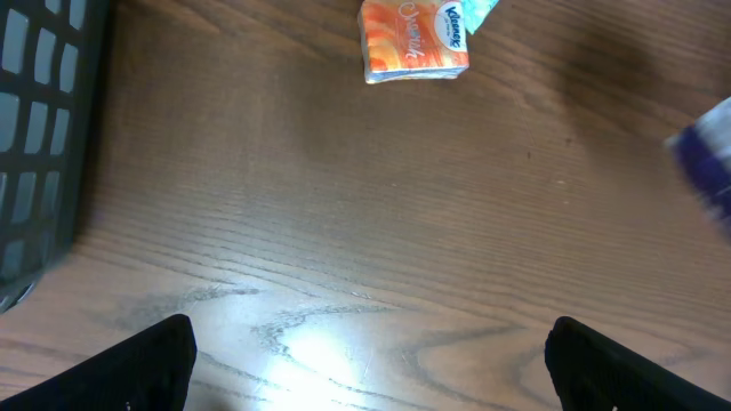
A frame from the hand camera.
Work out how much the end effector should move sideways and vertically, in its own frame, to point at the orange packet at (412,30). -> right: 1.2 inches, up: 2.7 inches
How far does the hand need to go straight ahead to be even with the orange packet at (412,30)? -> approximately 8.1 inches
